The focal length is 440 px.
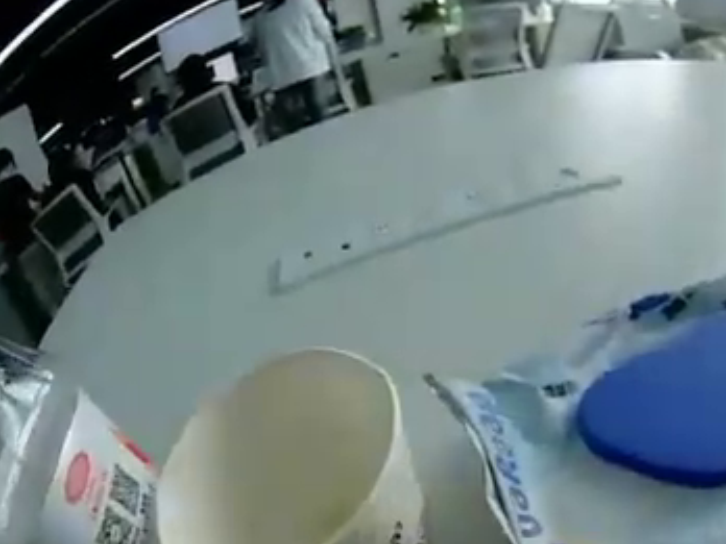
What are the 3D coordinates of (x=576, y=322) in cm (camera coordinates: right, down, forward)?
(10.9, 2.4, 20.7)

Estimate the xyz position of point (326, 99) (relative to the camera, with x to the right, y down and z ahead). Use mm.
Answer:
(-284, -1051, 2574)

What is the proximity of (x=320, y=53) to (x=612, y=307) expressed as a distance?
257.8 cm

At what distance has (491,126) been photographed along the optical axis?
0.52m

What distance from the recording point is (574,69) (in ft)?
2.53

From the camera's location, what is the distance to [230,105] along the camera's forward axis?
2291mm

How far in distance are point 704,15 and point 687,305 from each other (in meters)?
2.85

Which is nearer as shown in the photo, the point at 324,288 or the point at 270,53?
the point at 324,288

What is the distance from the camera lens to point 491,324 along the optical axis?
22.7 centimetres

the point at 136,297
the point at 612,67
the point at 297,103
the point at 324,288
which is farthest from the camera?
the point at 297,103

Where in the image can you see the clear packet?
[687,430]

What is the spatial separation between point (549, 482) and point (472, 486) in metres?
0.04

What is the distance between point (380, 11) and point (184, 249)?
205.32 inches

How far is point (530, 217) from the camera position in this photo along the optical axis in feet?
1.00

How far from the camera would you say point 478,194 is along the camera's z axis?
1.189 ft

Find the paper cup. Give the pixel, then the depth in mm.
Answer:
(301, 492), 131 mm

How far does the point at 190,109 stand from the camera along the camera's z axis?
2.26m

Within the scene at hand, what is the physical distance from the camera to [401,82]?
2.85m
